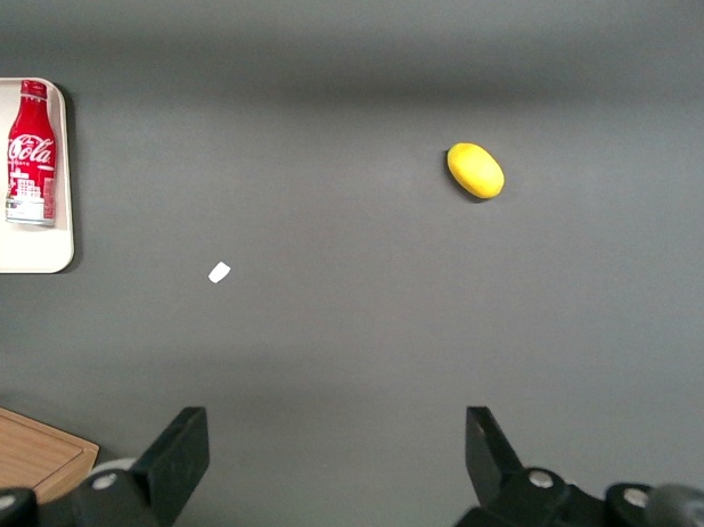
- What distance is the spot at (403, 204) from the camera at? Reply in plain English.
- In this image, the depth of the spot at (403, 204) is roughly 58.0 cm.
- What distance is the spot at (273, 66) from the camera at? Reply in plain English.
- In this image, the depth of the spot at (273, 66) is roughly 56.1 cm.
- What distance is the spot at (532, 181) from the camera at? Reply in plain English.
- In this image, the depth of the spot at (532, 181) is roughly 57.6 cm.
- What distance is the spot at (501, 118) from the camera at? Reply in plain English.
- In this image, the depth of the spot at (501, 118) is roughly 56.9 cm.
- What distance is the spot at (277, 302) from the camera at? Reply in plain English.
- In this image, the depth of the spot at (277, 302) is roughly 59.5 cm.
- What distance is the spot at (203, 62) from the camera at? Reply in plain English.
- In this image, the depth of the spot at (203, 62) is roughly 56.2 cm.
